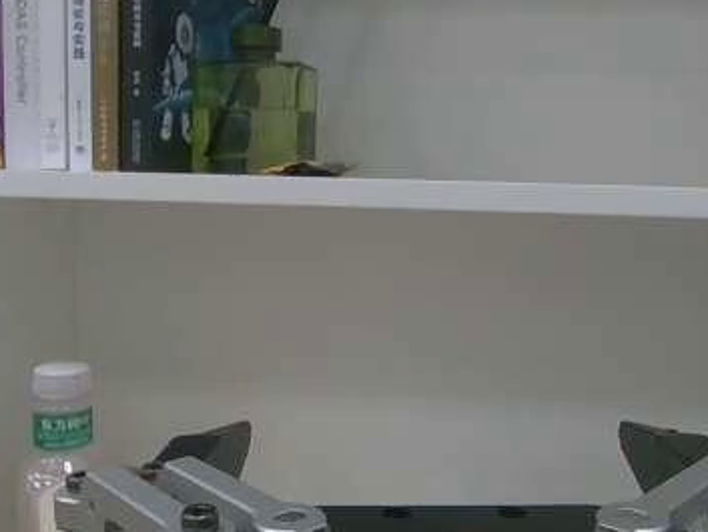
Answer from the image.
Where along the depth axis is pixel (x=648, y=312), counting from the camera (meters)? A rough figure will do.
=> 0.70 m
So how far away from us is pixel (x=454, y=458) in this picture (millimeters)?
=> 747 mm
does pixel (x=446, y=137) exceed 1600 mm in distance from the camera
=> no
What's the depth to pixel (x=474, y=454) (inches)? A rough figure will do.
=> 29 in
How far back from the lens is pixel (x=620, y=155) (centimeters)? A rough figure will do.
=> 69 cm
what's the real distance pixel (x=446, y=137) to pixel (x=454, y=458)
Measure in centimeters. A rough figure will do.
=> 30 cm
